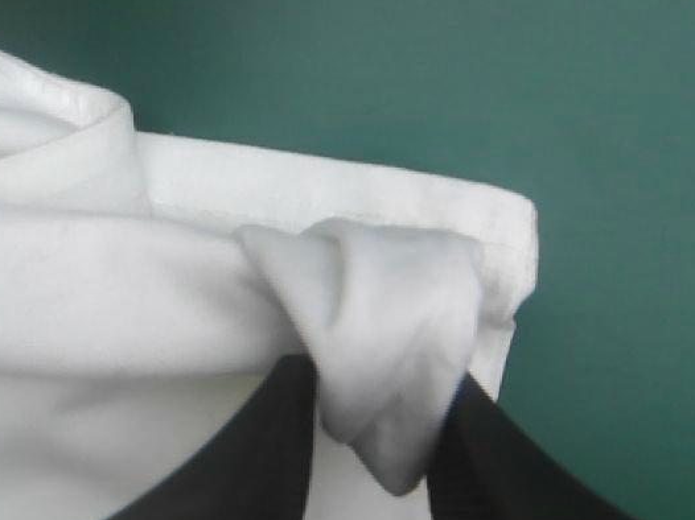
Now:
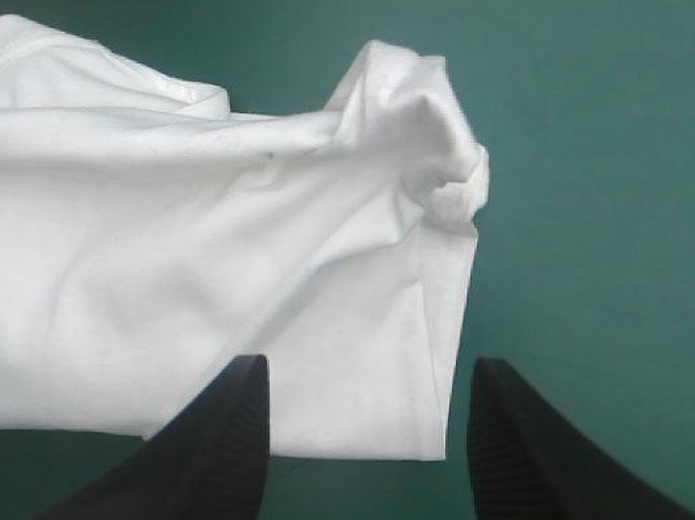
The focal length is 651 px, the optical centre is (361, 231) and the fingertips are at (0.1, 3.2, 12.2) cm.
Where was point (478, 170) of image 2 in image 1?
[524, 241]
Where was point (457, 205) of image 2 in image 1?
[493, 297]
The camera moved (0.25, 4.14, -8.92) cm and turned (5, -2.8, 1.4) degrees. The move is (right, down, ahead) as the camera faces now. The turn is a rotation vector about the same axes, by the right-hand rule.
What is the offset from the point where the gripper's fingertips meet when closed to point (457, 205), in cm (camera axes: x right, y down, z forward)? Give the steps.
Match in image 1: (493, 297)
Lens distortion: small
With the camera's turn undone = (493, 297) rotated by (-5, 2.8, -1.4) degrees = (531, 352)
Shift in y = 352 − 205 = 147 px
Pixels from centre = 352 − 231 = 121 px
Depth = (focal length × move down − pixels from centre × move ahead) ÷ shift = (651 × 4.14 − 121 × (-8.92)) ÷ 147 = (2695.14 − (-1079.32)) ÷ 147 = 3774.46 ÷ 147 = 25.7 cm
Right of the camera = (x − centre x) × depth ÷ focal length = (457 − 361) × 25.7 ÷ 651 = 3.8 cm
Down from the camera = (y − centre y) × depth ÷ focal length = (205 − 231) × 25.7 ÷ 651 = -1.0 cm
Offset = (right, down, depth) − fingertips = (3.8, -1.0, 25.7) − (0.1, 3.2, 12.2) = (3.7, -4.2, 13.5) cm
Between the fingers? no
